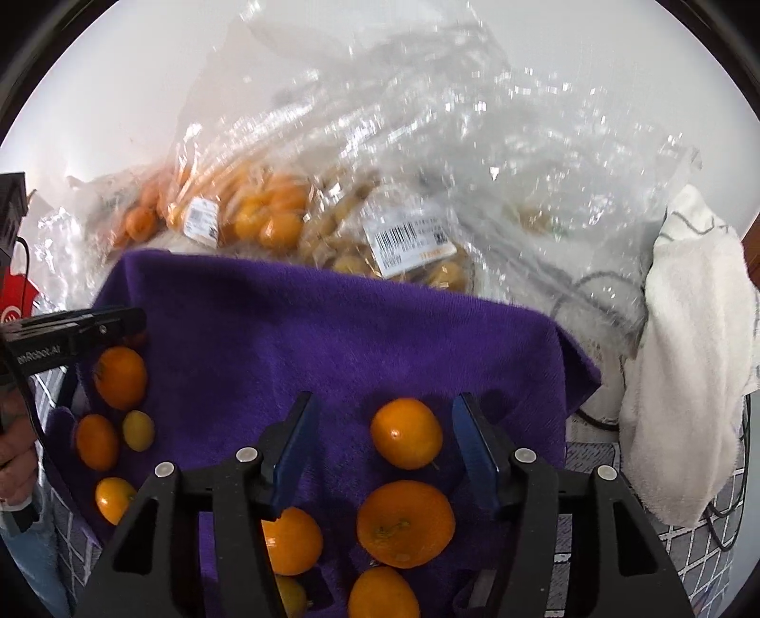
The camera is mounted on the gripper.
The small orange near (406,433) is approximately 3.0 centimetres in width.
